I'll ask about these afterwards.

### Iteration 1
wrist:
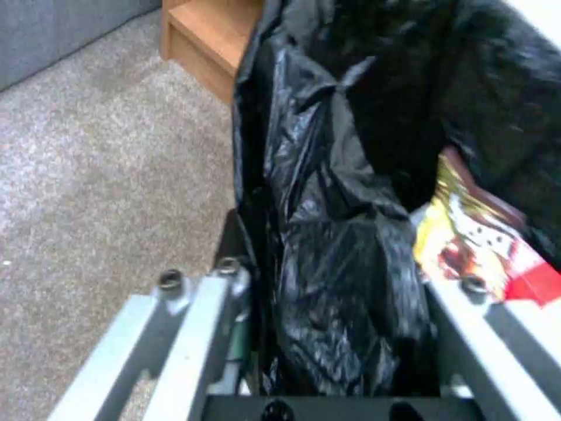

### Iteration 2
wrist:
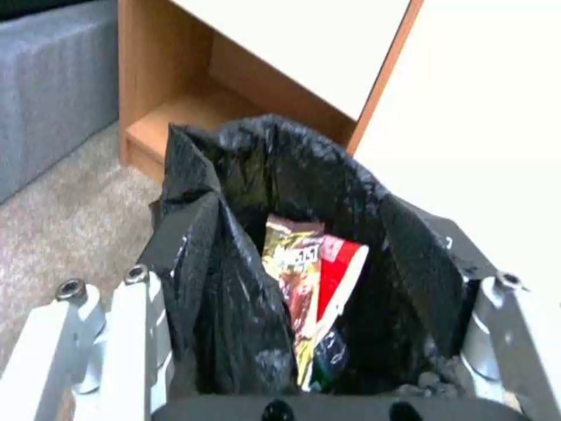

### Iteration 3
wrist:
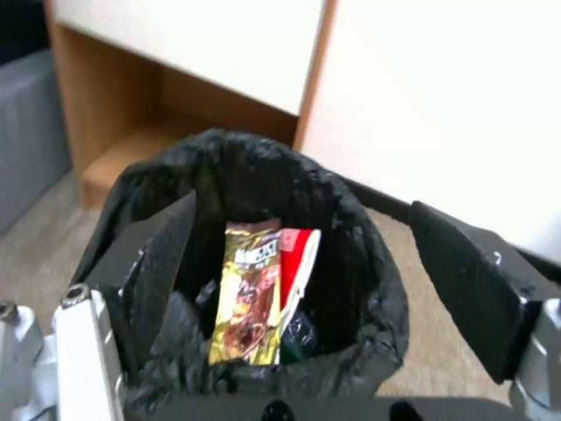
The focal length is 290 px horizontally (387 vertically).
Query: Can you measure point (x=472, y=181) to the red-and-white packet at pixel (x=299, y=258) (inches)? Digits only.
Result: 25.4
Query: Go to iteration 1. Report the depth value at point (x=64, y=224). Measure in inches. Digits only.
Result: 12.6
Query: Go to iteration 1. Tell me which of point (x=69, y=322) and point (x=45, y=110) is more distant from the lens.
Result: point (x=45, y=110)
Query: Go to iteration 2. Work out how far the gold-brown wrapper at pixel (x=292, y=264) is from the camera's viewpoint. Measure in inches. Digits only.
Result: 13.4
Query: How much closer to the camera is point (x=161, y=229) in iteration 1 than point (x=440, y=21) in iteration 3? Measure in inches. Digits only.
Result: 10.1
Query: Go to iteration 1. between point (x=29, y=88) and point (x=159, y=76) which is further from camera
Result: point (x=159, y=76)
